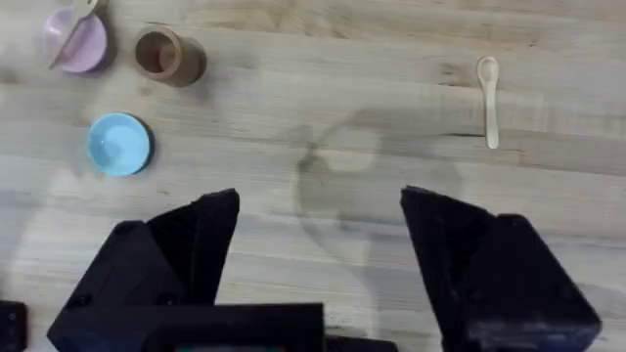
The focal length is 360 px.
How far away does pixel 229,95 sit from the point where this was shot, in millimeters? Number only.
446
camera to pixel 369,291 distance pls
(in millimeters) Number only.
465
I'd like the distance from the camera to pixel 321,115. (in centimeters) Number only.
44.6
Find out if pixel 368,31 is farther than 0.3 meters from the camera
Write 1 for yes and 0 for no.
1
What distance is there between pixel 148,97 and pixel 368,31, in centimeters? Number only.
28.5
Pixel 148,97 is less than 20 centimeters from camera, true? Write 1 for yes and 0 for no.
0
